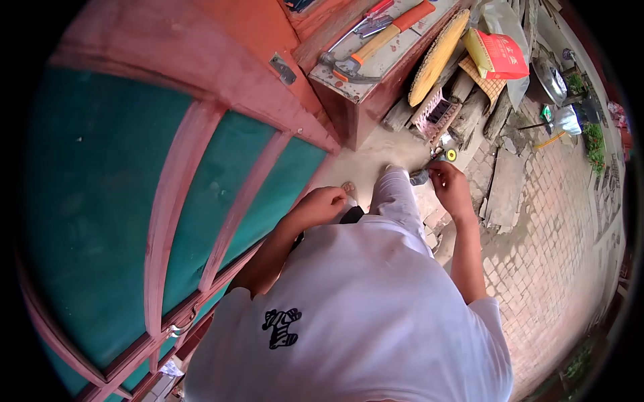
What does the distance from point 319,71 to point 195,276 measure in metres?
0.549

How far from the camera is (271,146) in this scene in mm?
359

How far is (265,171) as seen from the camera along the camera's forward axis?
0.385 metres

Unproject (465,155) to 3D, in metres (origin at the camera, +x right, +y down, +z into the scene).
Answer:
(1.075, -0.402, 1.257)

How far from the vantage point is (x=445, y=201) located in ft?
1.130

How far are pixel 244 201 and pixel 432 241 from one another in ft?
5.272

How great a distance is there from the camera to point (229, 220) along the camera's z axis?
1.330ft

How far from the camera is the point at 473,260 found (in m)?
0.311

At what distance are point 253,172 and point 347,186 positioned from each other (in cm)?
101.0

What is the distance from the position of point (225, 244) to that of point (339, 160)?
3.299 feet

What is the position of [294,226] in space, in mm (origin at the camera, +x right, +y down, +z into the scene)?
(-54, 35, 379)

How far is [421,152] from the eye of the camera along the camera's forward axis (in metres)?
1.289

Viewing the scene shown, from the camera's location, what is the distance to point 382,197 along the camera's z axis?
26.83 inches

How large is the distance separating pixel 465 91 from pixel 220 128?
1.646 meters

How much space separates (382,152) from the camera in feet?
4.242

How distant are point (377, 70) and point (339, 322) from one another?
386 mm

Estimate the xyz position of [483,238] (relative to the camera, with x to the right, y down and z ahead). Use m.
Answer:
(1.711, 0.322, 1.706)

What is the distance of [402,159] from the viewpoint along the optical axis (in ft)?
4.238
